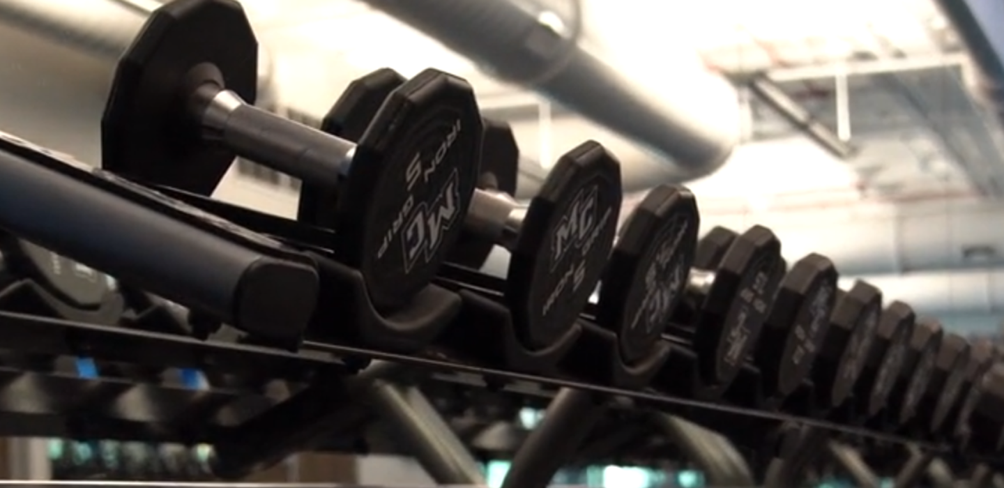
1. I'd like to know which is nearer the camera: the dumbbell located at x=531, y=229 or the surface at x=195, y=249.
the surface at x=195, y=249
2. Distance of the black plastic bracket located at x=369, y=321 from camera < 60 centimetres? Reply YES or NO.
NO
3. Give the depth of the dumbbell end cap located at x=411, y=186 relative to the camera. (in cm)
around 112.9 centimetres
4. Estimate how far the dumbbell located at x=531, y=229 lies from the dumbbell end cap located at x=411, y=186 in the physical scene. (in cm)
around 16.0 centimetres
